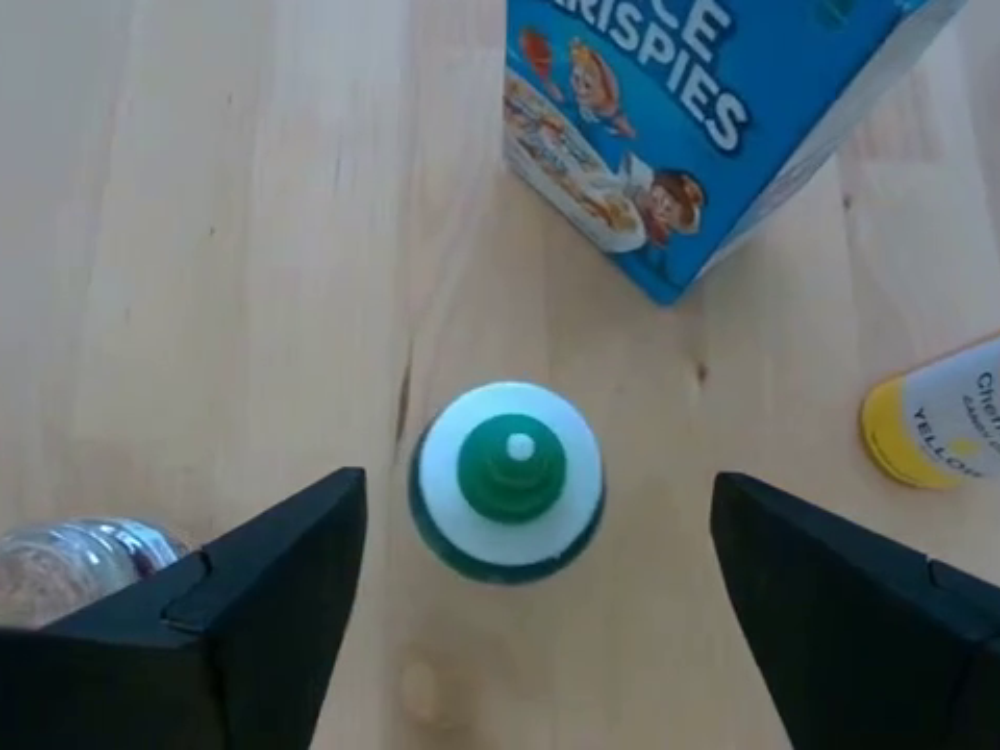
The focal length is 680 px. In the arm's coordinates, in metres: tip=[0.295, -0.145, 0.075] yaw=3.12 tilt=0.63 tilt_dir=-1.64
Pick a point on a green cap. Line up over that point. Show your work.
Green cap: pixel (507, 480)
Going straight down, the gripper lands at: (537, 499)
Gap right in the picture ≈ -0.006 m
Gap up in the picture ≈ 0.001 m
Picture right, in the arm's axes = (cos(yaw), sin(yaw)) = (cos(3.12), sin(3.12)) = (-1.000, 0.022)
Picture up, in the arm's axes = (-sin(yaw), cos(yaw)) = (-0.022, -1.000)
Move = gap right × picture right + gap up × picture up = -0.006 × (-1.000, 0.022) + 0.001 × (-0.022, -1.000) = (0.006, -0.001) m
Target = tip + move = (0.295, -0.145) + (0.006, -0.001) = (0.301, -0.146) m
Length of the move = √(0.006² + (-0.001)²) = 0.006 m
Lined up to begin with (within 0.02 m)? 0.006 < 0.02, so yes
